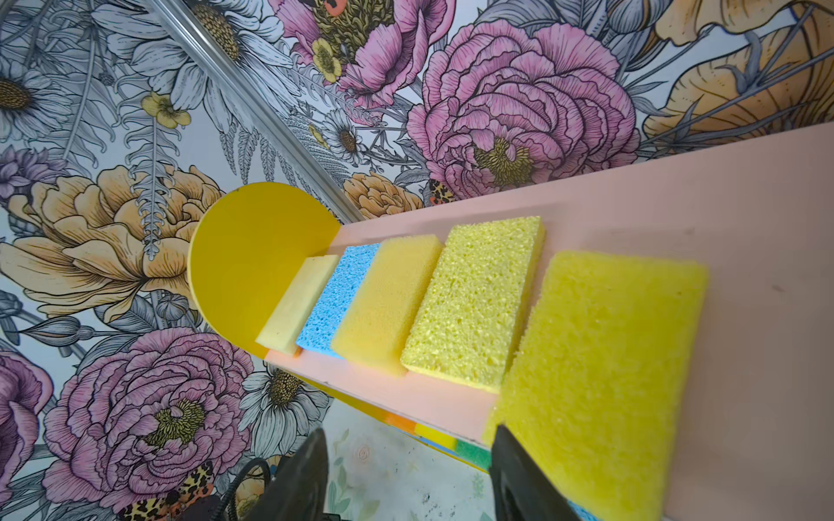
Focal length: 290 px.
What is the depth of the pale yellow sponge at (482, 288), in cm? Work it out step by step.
Real size ≈ 12.0 cm
Edges: (447, 379), (510, 219)
Apparent size = √((510 − 447)² + (379 − 219)²) = 172 px
Depth = focal length × real size ÷ apparent size = 290 × 12.0 ÷ 172 = 20.2 cm
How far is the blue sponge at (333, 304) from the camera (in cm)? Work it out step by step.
Real size ≈ 11.9 cm
Edges: (317, 351), (354, 246)
Apparent size = √((354 − 317)² + (351 − 246)²) = 111 px
Depth = focal length × real size ÷ apparent size = 290 × 11.9 ÷ 111 = 31.1 cm
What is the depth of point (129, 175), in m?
0.526
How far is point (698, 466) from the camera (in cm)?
11.5
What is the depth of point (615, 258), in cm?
15.6
